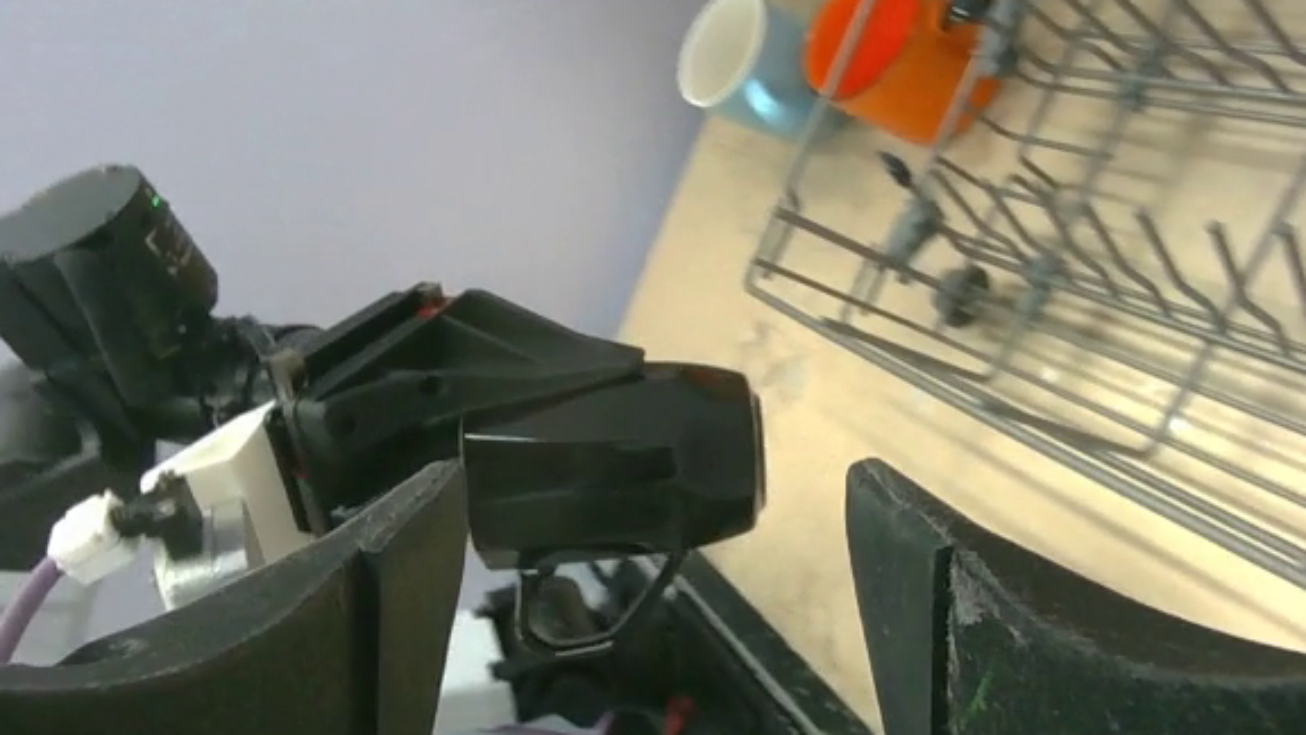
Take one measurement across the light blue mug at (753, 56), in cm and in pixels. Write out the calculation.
Physical span ≈ 7.5 cm
Edges: (731, 119), (772, 7)
Span in the image = sqrt((772 - 731)^2 + (119 - 7)^2) = 119 px
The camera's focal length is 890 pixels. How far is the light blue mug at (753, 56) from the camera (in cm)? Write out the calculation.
Depth = focal length * physical span / span in the image = 890 * 7.5 / 119 = 56.1 cm
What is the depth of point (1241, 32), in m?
0.42
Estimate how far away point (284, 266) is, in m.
0.70
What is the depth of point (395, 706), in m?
0.11
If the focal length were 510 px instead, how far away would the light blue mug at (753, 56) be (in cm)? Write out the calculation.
Depth = focal length * physical span / span in the image = 510 * 7.5 / 119 = 32.1 cm
